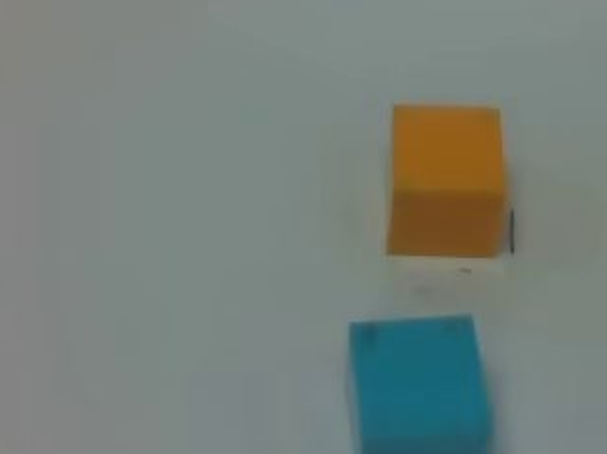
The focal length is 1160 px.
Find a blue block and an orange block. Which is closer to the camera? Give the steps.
Blue block: pixel (415, 371), depth ~ 36.4 cm
Orange block: pixel (447, 212), depth ~ 41.5 cm
Compare the depths: 36.4 < 41.5
Closer: blue block
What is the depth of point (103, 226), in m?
0.443
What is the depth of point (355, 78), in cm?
49.7
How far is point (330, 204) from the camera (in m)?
0.452
